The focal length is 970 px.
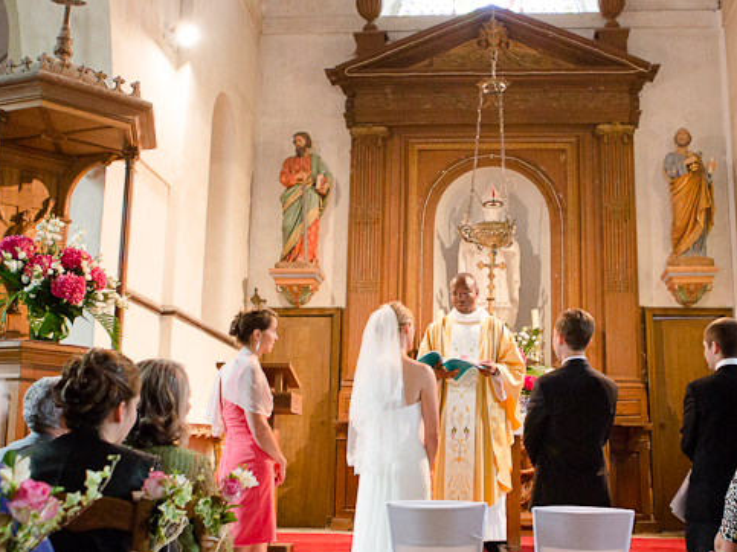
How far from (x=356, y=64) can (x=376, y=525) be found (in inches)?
245

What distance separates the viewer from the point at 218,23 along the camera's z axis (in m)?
9.22

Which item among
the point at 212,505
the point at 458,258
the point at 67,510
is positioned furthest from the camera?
the point at 458,258

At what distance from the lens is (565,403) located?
5.03 m

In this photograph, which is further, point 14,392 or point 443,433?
point 443,433

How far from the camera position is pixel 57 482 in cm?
275

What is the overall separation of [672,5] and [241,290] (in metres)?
5.51

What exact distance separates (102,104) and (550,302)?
5.61 metres

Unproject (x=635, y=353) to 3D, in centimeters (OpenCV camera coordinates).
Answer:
(262, 76, 941)

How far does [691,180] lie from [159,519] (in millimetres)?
8090

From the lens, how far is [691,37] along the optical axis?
403 inches

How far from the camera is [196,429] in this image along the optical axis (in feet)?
25.2

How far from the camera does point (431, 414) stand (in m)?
5.18

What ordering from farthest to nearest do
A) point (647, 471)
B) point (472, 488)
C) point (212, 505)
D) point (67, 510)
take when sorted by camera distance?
point (647, 471)
point (472, 488)
point (212, 505)
point (67, 510)

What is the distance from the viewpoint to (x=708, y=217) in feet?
31.6

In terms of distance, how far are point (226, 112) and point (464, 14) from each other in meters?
2.77

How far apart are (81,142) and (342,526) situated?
14.9ft

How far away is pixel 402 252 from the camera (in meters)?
10.00

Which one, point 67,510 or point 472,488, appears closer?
point 67,510

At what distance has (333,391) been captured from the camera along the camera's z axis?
31.8 feet

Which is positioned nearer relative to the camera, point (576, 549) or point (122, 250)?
point (576, 549)

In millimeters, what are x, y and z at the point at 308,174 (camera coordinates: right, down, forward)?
(-608, -1049, 10174)

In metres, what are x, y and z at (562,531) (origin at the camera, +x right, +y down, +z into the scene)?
(0.76, 1.00, 3.76)
